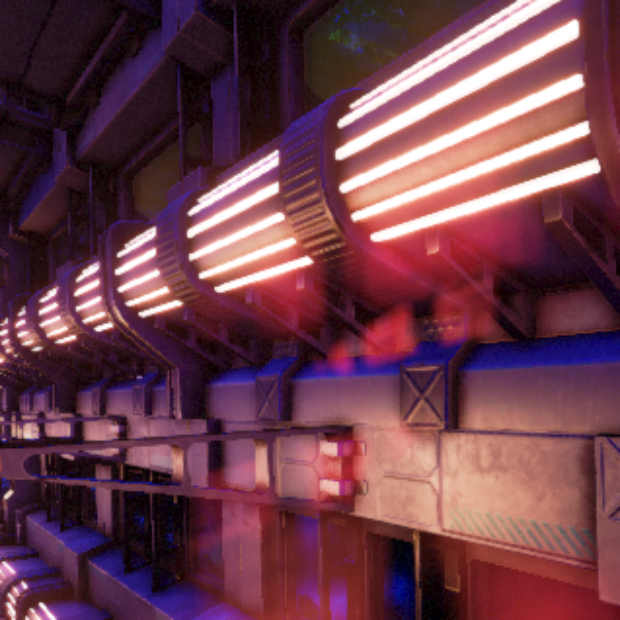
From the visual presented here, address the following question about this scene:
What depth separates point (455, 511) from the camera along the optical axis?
349 centimetres

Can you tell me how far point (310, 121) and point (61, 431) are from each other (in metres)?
9.12

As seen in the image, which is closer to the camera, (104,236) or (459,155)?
(459,155)

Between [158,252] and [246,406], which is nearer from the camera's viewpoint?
[158,252]

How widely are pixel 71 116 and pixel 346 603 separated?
27.6ft

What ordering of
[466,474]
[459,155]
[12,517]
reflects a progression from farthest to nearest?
1. [12,517]
2. [466,474]
3. [459,155]

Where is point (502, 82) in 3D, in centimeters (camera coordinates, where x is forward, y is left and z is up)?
(238, -72, 82)

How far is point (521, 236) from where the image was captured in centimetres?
285

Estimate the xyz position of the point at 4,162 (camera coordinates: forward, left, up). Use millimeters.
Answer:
(13176, 5810, 2697)

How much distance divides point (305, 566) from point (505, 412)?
3.63 metres

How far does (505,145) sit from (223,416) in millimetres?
4290

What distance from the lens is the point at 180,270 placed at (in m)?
4.73

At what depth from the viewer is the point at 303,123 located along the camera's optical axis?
134 inches

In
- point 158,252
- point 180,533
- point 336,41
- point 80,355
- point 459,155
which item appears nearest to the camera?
point 459,155

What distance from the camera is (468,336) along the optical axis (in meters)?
3.63

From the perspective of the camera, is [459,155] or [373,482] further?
[373,482]

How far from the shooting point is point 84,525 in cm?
1198

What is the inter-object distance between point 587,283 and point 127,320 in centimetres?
434

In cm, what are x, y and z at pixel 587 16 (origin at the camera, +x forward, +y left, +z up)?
(212, -92, 94)

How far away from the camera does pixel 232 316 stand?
5051 mm

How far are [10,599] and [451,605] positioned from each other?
9.56 m

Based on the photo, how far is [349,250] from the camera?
3.30m

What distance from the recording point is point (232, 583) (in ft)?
21.8
